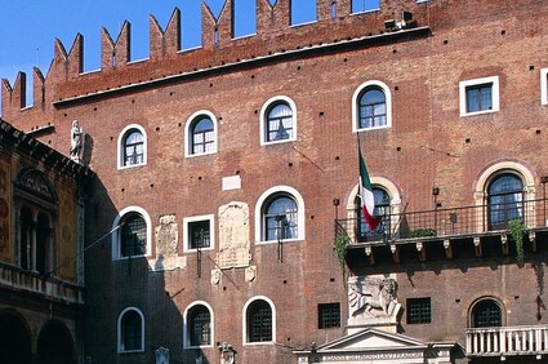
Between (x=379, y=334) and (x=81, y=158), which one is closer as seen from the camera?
(x=379, y=334)

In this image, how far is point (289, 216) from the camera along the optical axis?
3401cm

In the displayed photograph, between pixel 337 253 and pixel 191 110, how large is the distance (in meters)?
6.38

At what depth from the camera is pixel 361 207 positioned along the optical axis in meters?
32.8

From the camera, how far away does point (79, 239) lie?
36385 mm

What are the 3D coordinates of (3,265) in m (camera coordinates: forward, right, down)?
(31.58, -7.13, 2.20)

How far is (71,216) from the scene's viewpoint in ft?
118

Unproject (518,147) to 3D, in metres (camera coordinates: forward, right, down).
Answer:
(31.57, 6.24, -0.89)

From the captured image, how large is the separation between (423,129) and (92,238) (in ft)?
35.3

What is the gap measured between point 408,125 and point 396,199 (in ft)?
6.55

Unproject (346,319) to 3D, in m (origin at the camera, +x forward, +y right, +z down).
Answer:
(32.82, 1.91, 3.66)

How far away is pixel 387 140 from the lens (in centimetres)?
3310

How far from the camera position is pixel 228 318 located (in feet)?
112

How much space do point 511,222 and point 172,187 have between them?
10.1 meters

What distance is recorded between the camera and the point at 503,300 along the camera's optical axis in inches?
1226

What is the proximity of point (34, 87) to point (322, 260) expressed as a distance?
11962 millimetres

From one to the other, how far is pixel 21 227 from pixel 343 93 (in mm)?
9667

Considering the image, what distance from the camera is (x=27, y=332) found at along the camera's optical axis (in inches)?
1299

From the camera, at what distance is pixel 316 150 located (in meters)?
33.8
